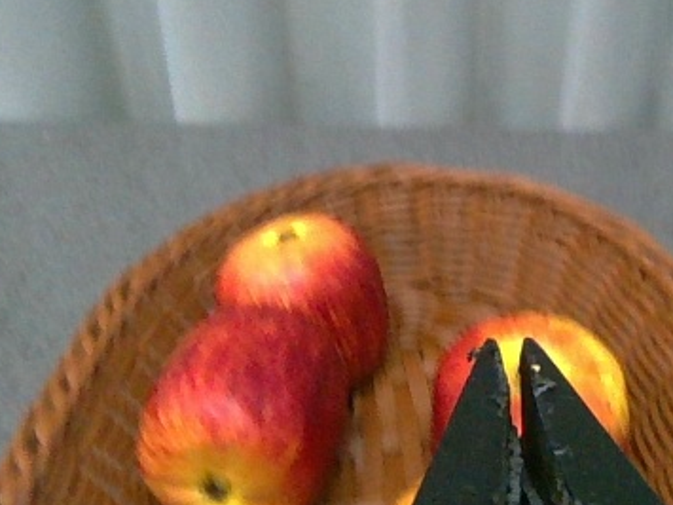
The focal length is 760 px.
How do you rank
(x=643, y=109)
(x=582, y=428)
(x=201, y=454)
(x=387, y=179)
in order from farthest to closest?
(x=643, y=109), (x=387, y=179), (x=201, y=454), (x=582, y=428)

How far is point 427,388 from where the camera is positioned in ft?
1.065

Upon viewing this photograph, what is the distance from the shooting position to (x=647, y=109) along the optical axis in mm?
563

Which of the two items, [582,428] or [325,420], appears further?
[325,420]

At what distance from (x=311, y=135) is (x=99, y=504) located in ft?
1.191

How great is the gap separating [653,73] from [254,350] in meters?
0.431

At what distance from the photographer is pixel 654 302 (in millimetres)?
290

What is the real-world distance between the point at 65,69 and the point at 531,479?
1.977 feet

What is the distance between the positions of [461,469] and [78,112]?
0.614m

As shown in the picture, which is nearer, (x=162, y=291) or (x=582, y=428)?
(x=582, y=428)

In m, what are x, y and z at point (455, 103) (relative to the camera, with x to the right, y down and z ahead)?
(0.093, -0.116, 0.577)

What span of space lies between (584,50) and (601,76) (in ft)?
0.086

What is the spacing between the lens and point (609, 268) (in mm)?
314

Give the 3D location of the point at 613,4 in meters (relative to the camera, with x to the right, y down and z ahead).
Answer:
(0.196, -0.175, 0.507)

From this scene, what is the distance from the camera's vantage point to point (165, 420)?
0.243 m

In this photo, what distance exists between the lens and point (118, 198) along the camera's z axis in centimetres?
50.3

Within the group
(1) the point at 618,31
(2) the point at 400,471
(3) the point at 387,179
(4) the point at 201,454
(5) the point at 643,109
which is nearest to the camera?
(4) the point at 201,454

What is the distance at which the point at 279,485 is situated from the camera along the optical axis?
0.807 feet

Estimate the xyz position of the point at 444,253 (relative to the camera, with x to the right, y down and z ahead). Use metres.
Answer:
(0.053, 0.000, 0.368)

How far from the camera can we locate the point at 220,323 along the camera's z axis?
0.866 ft

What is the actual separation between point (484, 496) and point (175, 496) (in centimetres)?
20.3

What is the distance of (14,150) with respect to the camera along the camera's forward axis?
1.882 ft

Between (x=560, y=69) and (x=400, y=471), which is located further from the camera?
(x=560, y=69)
